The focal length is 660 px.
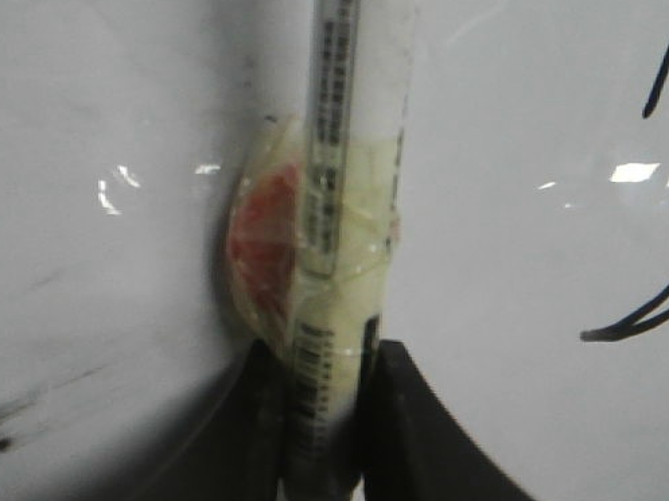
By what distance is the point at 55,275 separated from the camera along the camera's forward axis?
10.4 centimetres

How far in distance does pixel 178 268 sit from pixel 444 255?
5.1 centimetres

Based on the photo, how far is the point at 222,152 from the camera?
11.0 centimetres

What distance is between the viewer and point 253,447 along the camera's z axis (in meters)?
0.08

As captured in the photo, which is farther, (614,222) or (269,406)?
(614,222)

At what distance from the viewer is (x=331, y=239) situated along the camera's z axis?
0.292ft

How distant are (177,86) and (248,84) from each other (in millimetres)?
12

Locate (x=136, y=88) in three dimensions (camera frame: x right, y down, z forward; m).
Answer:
(-0.031, -0.026, 0.104)

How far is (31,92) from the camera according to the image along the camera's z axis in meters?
0.10

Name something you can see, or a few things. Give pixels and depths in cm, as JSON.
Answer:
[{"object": "marker", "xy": [356, 108], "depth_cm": 8.3}]

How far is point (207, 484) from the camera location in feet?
0.24

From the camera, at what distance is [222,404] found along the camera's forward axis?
3.58 inches

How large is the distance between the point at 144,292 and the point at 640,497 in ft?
0.40

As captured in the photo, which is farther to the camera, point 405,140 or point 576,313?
point 576,313

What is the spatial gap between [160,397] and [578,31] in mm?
107

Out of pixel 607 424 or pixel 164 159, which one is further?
pixel 607 424

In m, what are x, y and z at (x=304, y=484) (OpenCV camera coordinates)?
(-0.004, 0.034, 0.101)

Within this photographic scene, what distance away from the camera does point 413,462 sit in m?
0.08
